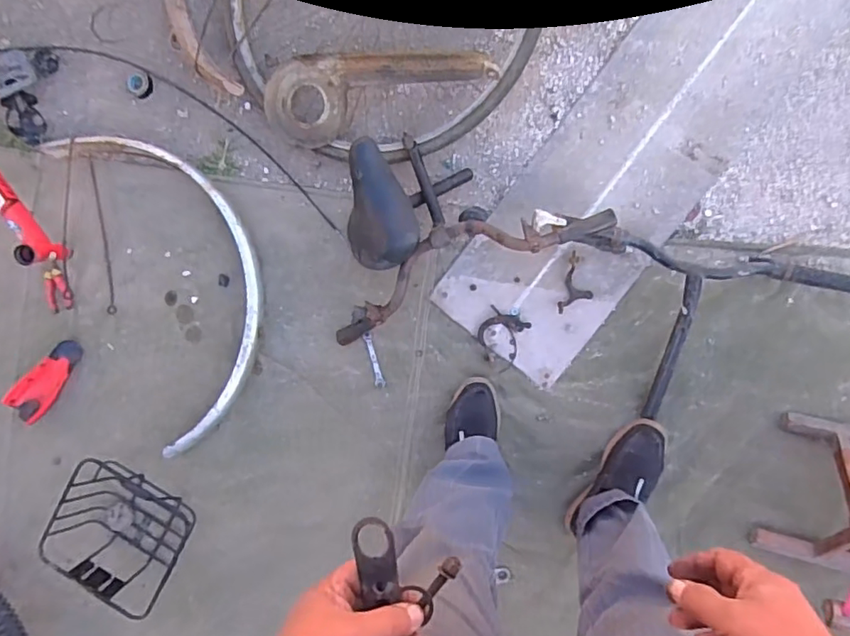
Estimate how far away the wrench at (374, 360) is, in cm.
114.0
